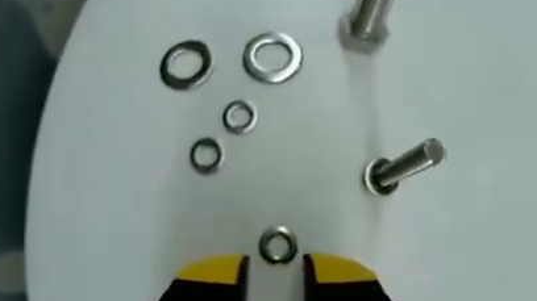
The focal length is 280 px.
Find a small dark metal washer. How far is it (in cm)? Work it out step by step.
Position in the image: (209, 143)
Endpoints: (206, 138), (206, 174)
Size in pixels = 174 - 138 = 36 px
Actual size ~ 1.9 cm
Distance = focal length * actual size / size in pixels = 280 * 1.9 / 36 = 14.8 cm
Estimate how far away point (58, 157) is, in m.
0.15
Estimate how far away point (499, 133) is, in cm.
14.0
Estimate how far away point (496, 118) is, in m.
0.14
